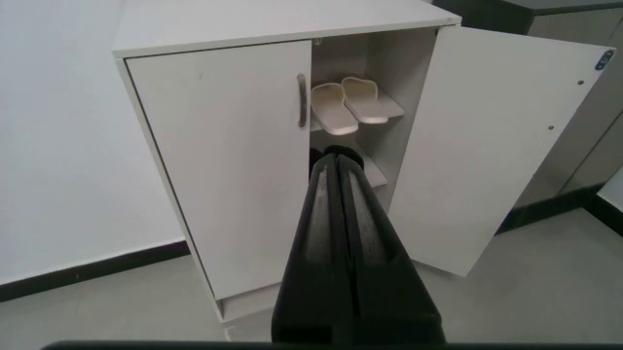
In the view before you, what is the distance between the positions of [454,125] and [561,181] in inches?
31.78

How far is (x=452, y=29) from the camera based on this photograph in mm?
535

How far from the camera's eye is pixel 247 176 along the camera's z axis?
23.49 inches

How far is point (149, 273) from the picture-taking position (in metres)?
1.06

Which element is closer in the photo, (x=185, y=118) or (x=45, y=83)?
(x=185, y=118)

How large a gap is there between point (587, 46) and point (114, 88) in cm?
88.2

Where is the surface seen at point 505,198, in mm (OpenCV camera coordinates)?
(446, 45, 722)

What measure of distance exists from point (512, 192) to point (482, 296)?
540 millimetres

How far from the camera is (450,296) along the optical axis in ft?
3.49

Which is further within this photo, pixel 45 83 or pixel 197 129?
pixel 45 83

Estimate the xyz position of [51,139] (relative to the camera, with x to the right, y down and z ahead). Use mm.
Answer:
(-590, -91, 728)

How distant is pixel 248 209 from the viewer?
65.6 cm

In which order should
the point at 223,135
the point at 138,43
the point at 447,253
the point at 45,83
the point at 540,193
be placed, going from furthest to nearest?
the point at 540,193 → the point at 447,253 → the point at 45,83 → the point at 223,135 → the point at 138,43

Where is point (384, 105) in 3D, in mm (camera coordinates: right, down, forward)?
(173, -171, 742)

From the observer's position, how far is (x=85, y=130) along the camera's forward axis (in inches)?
29.01

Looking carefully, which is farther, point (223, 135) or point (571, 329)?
point (571, 329)

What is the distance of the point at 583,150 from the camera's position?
1.05 meters

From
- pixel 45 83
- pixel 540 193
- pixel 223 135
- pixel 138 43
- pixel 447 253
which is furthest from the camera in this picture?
pixel 540 193

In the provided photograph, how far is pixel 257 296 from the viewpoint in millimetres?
1009

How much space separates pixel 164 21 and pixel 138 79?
10.6 cm

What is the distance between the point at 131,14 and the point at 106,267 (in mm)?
849

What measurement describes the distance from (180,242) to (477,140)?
3.018ft

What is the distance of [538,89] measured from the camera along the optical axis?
55.6 centimetres
